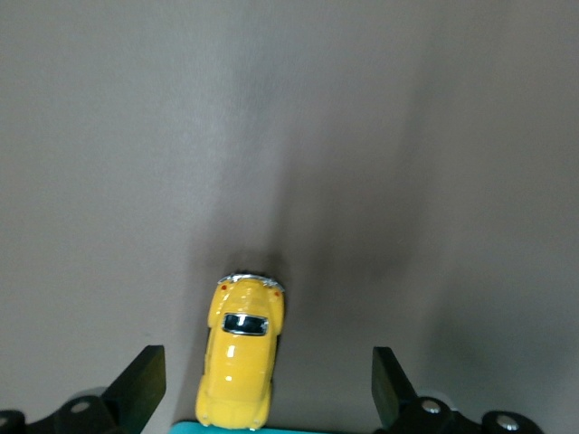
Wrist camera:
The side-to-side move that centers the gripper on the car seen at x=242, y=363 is 1.8 cm left.
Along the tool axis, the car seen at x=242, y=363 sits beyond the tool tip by 3.3 cm.
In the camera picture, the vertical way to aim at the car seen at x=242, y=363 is down.
